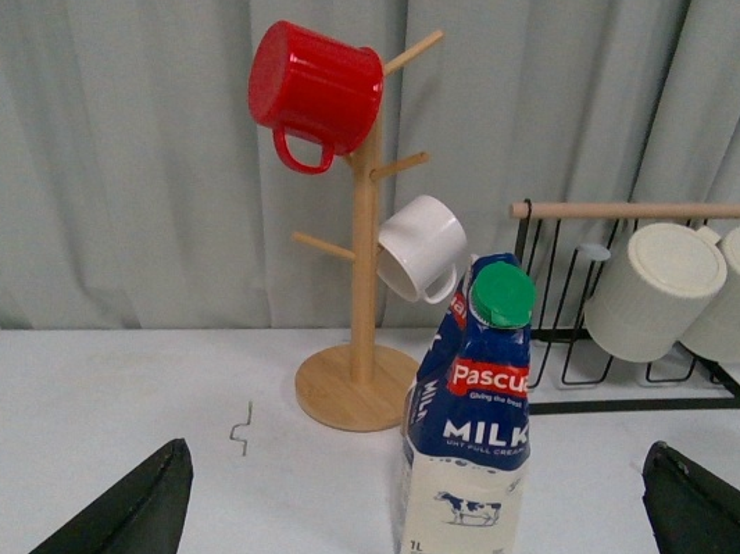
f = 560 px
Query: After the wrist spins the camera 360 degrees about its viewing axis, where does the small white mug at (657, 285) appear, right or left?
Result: right
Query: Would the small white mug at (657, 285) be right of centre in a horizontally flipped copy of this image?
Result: no
